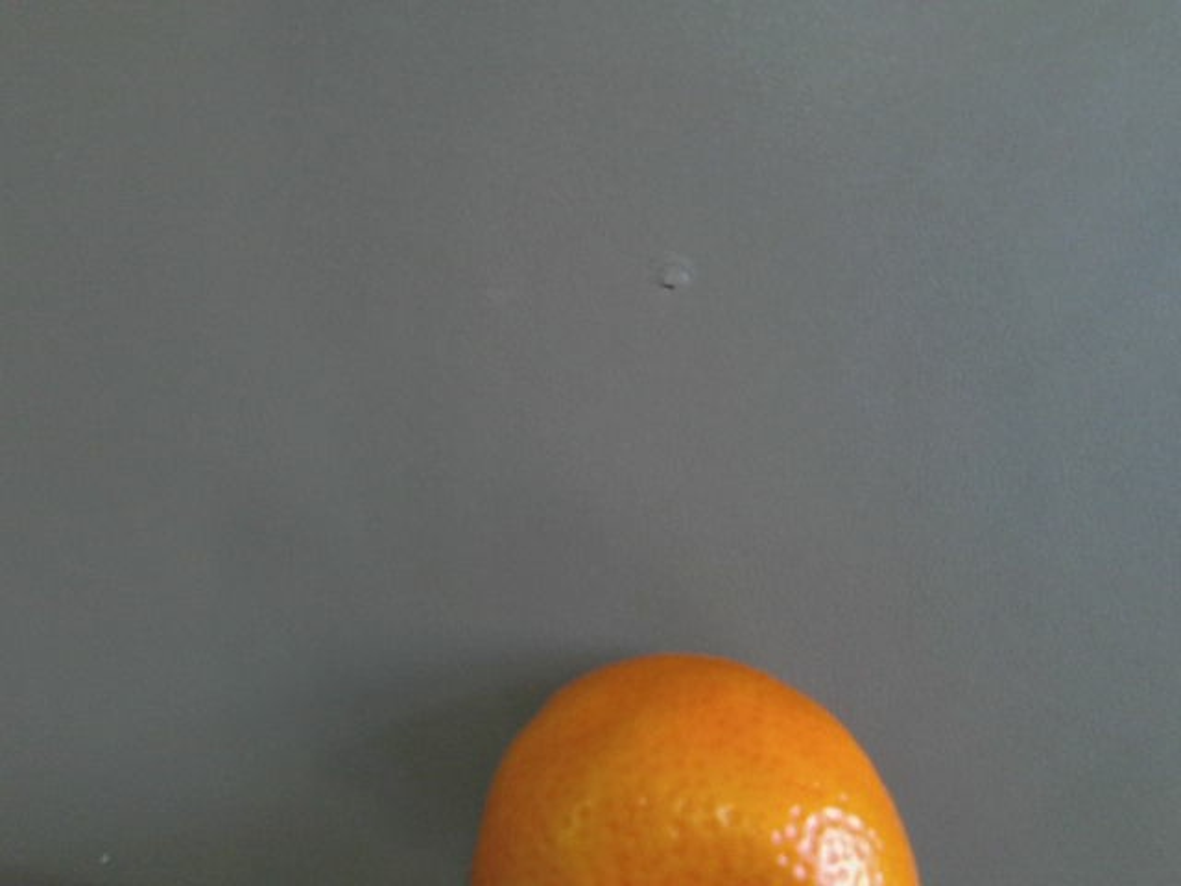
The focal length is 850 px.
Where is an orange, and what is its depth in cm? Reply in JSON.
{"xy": [670, 770], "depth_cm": 12.7}
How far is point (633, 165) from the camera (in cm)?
16.6
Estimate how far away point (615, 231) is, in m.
0.166
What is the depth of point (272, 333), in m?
0.170
